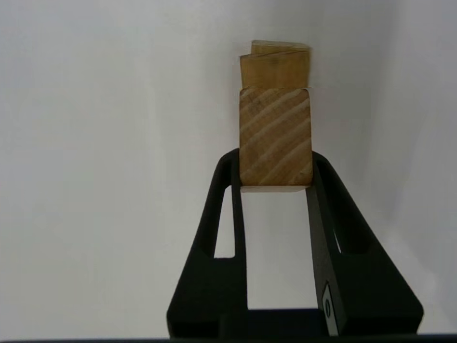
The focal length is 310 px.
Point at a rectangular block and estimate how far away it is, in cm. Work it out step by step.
Pixel: (270, 153)
Edge pixels: (239, 137), (310, 137)
Apparent size = 310 - 239 = 71 px
Actual size ≈ 2.5 cm
Distance from the camera = focal length × actual size / apparent size = 310 × 2.5 / 71 = 10.9 cm
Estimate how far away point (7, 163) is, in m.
0.215
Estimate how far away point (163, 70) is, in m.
0.181
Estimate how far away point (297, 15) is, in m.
0.164
